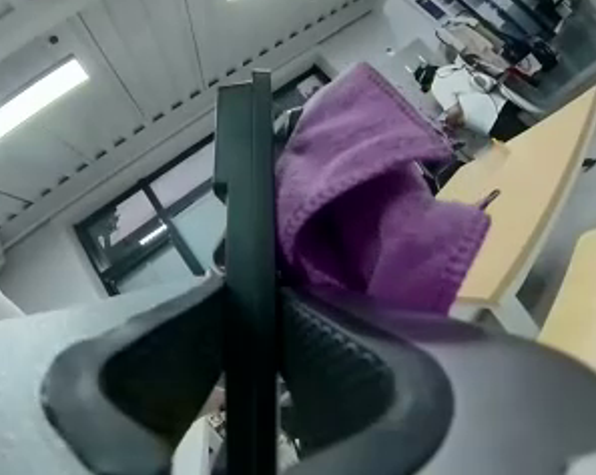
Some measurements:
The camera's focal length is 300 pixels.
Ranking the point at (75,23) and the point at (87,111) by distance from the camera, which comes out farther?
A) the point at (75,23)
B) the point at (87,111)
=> B
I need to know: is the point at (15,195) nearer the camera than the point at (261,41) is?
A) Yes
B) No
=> A
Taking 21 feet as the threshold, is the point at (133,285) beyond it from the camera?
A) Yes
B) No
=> B
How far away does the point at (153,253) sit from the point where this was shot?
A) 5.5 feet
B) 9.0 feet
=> B
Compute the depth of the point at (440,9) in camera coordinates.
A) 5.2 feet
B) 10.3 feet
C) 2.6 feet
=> B
